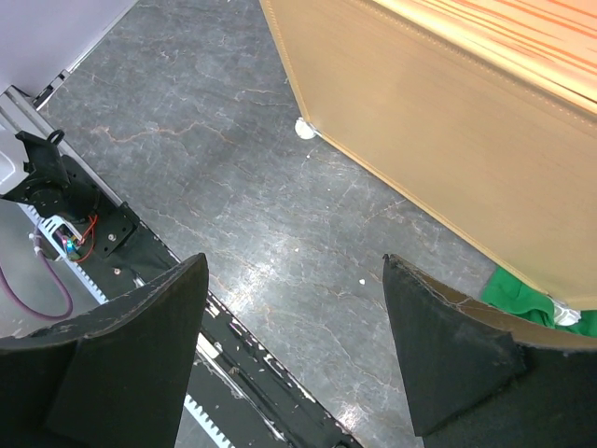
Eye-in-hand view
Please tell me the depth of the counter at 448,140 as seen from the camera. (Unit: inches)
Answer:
11.7
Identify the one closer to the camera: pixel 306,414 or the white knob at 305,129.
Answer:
pixel 306,414
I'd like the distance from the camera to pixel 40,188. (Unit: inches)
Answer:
17.6
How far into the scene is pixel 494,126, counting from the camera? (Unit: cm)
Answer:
24.0
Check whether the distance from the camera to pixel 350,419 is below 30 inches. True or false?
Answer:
True.
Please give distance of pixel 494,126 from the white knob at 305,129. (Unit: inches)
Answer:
13.0
